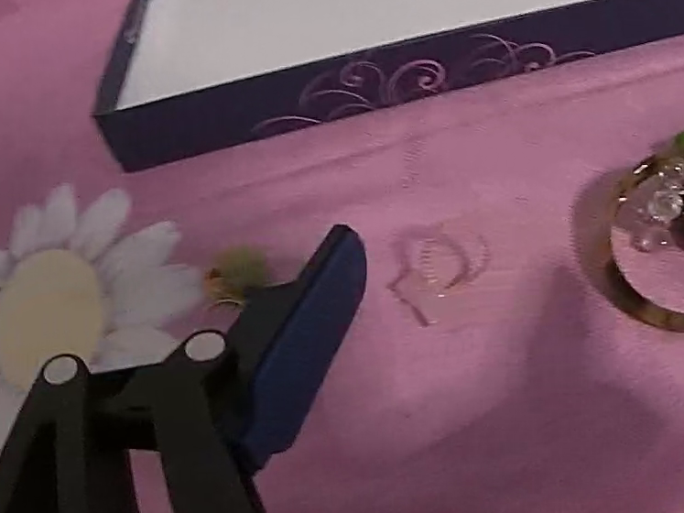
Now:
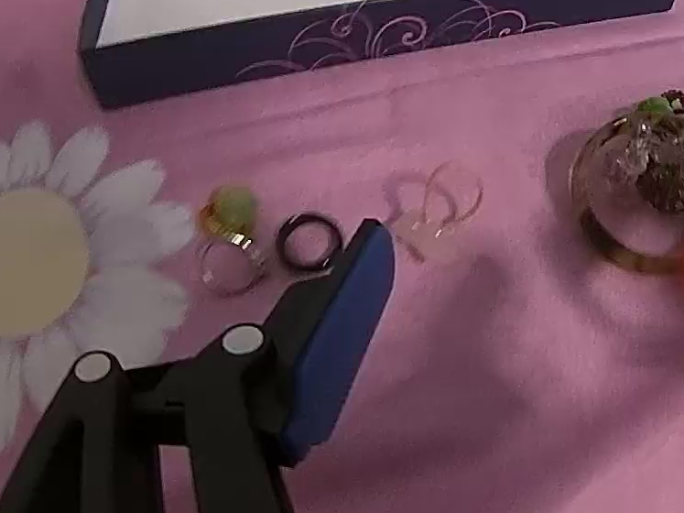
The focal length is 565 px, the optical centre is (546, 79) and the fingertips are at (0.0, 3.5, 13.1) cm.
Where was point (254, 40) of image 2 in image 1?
[262, 96]
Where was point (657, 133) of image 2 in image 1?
out of view
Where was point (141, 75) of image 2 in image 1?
[158, 137]
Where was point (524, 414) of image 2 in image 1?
[542, 483]
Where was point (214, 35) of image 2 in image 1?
[224, 93]
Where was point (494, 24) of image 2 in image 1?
[519, 59]
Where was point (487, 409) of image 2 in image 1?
[501, 476]
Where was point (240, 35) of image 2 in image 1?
[249, 91]
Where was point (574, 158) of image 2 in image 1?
[601, 205]
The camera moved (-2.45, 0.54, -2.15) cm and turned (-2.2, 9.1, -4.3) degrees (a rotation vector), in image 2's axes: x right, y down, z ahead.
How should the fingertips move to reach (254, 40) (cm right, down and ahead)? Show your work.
In image 1: (262, 96)
Lens distortion: noticeable, but triangulation still works here
With the camera's turn undone = (262, 96) rotated by (2.2, -9.1, 4.3) degrees = (139, 48)
Disparity in x = 139 − 254 = -115 px
Pixels from centre = 139 − 546 = -407 px
Depth = (focal length × move right − pixels from centre × move ahead) ÷ disparity = (565 × (-2.45) − (-407) × (-2.15)) ÷ (-115) = (-1384.25 − 875.05) ÷ (-115) = -2259.3 ÷ (-115) = 19.6 cm
Right of the camera ≈ -11.2 cm
Down from the camera ≈ -1.5 cm
From the fingertips = (right, down, depth) − fingertips = (-11.2, -1.5, 19.6) − (0.0, 3.5, 13.1) = (-11.2, -5.0, 6.5) cm
If I closed now, would that point be between the fingertips? no
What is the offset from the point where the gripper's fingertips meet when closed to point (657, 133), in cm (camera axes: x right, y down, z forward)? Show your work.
In image 1: out of view, so can't triangulate
Depth ≈ 21.2 cm
Right of the camera = (x − centre x) × depth ÷ focal length = (657 − 546) × 21.2 ÷ 565 = 4.2 cm
Down from the camera = (y − centre y) × depth ÷ focal length = (133 − 79) × 21.2 ÷ 565 = 2.0 cm
From the fingertips = (right, down, depth) − fingertips = (4.2, 2.0, 21.2) − (0.0, 3.5, 13.1) = (4.2, -1.5, 8.1) cm
If I closed now, would that point be between the fingertips? no
